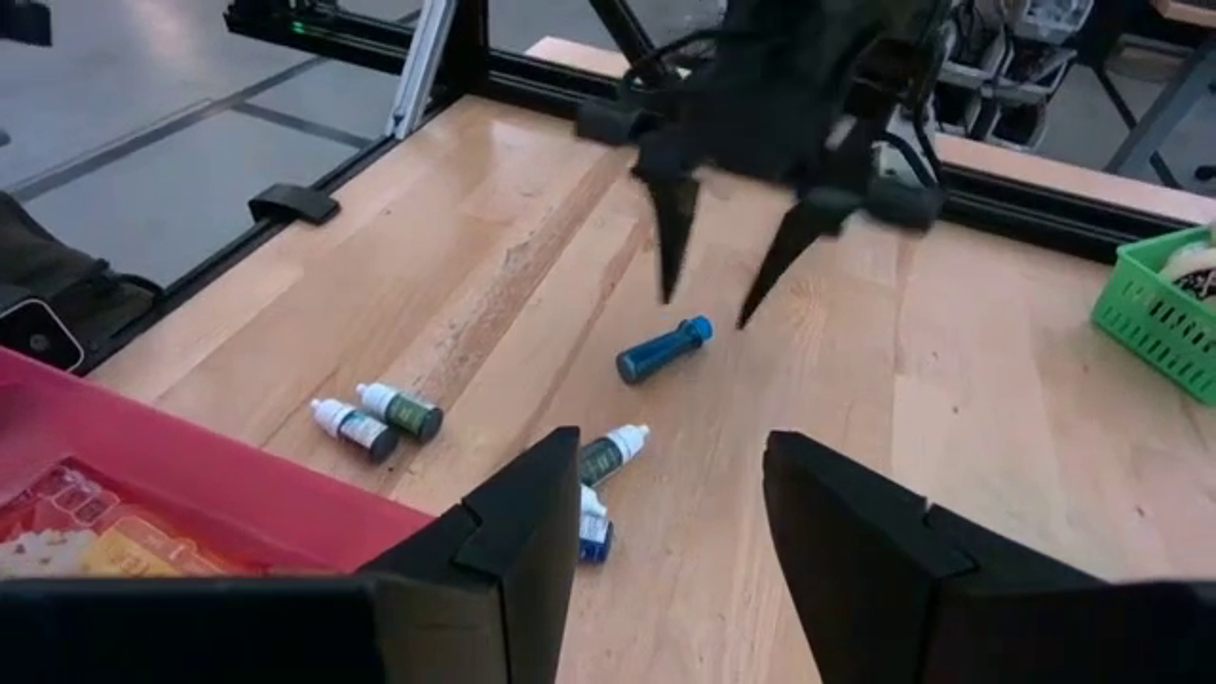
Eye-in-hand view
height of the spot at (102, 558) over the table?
3.7 centimeters.

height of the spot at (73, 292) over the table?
3.6 centimeters.

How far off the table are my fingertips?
17.8 centimeters.

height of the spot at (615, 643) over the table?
0.0 centimeters.

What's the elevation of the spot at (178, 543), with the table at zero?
3.5 centimeters.

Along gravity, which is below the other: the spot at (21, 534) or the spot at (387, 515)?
The spot at (21, 534).

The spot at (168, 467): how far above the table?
3.9 centimeters.

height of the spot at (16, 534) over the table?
3.6 centimeters.

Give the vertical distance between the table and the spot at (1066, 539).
0.0 centimeters.

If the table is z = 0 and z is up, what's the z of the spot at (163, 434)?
5.5 centimeters.

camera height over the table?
26.8 centimeters.

